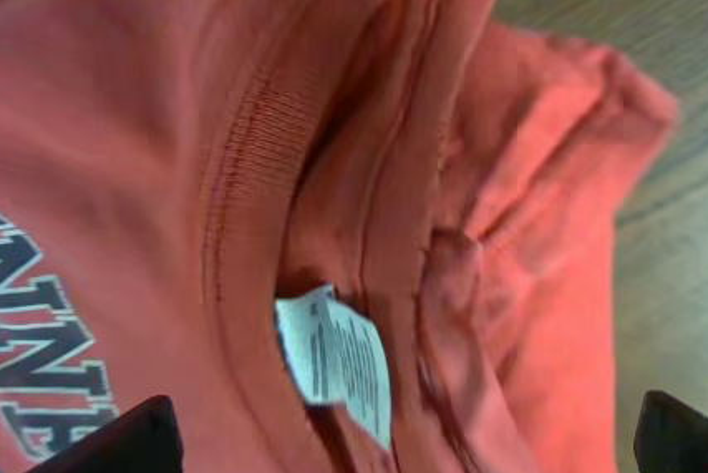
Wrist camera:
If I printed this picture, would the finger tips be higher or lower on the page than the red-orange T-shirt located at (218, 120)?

Lower

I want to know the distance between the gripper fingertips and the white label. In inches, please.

3.7 inches

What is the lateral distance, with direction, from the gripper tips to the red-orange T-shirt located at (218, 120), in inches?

Left by 2.5 inches

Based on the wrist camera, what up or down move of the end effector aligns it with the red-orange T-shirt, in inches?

Up by 1.1 inches

